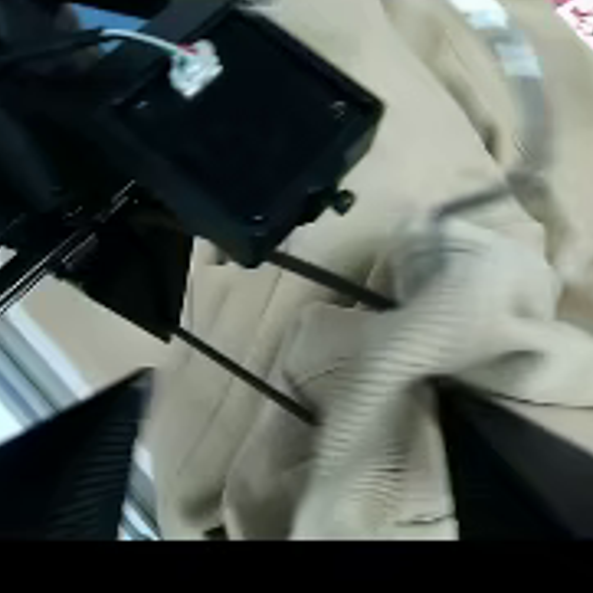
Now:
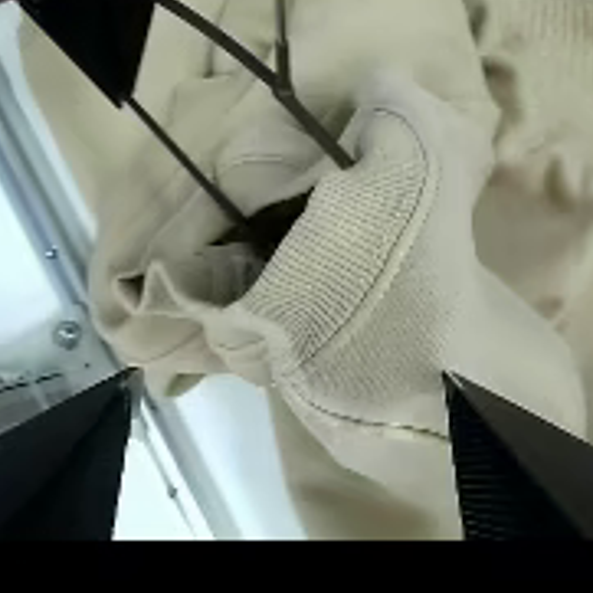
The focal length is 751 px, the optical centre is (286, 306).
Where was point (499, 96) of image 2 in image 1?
[535, 211]
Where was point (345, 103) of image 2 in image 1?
[387, 265]
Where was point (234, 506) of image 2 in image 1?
out of view
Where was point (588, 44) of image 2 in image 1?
out of view
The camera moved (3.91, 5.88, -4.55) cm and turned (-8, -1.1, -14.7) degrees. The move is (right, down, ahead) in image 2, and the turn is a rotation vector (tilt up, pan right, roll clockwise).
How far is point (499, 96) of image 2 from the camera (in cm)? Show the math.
Match in image 1: (535, 211)
Lens distortion: small
With the camera's turn undone = (535, 211) rotated by (8, 1.1, 14.7) degrees = (587, 173)
Disparity in x = 587 − 499 = 88 px
Pixels from centre = 587 − 286 = 301 px
Depth = (focal length × move right − pixels from centre × move ahead) ÷ disparity = (751 × 3.91 − 301 × (-4.55)) ÷ 88 = (2936.41 − (-1369.55)) ÷ 88 = 4305.96 ÷ 88 = 48.9 cm
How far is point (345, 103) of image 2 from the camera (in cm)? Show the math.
Match in image 1: (387, 265)
Lens distortion: small
With the camera's turn undone = (387, 265) rotated by (8, 1.1, 14.7) degrees = (424, 189)
Disparity in y = 189 − 103 = 86 px
Pixels from centre = 189 − 306 = -117 px
Depth = (focal length × move down − pixels from centre × move ahead) ÷ disparity = (751 × 5.88 − (-117) × (-4.55)) ÷ 86 = (4415.88 − 532.35) ÷ 86 = 3883.53 ÷ 86 = 45.2 cm
